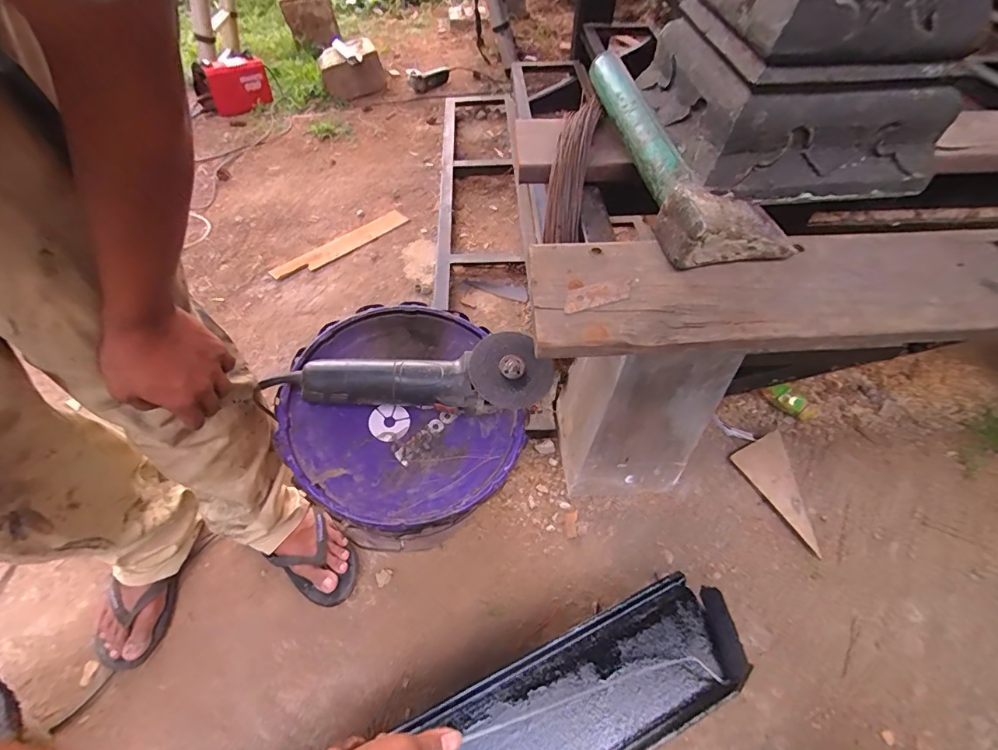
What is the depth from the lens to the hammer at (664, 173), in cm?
38.0
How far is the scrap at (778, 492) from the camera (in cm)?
91.9
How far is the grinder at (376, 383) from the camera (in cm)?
54.0
